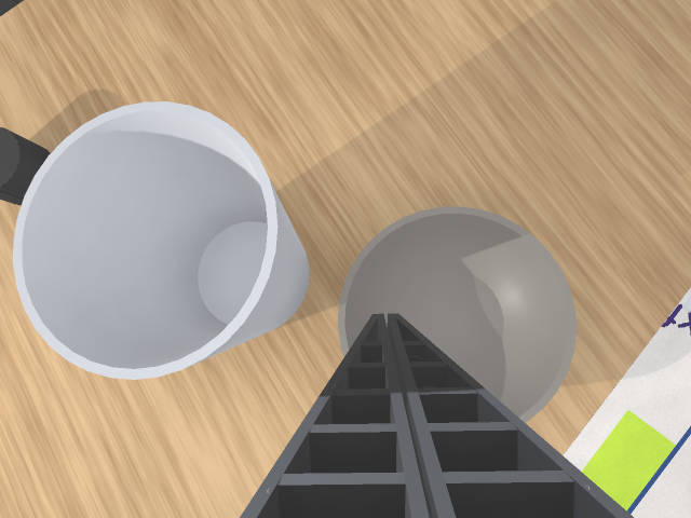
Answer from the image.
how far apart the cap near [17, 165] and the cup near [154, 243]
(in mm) 97 millimeters.
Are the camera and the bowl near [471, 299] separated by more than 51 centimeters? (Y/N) N.
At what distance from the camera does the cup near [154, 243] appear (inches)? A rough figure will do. 8 inches.
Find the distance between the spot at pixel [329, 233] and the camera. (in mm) 241 millimeters.
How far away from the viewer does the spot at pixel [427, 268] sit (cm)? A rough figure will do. 23 centimeters.
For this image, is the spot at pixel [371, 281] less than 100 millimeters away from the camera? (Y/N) N.
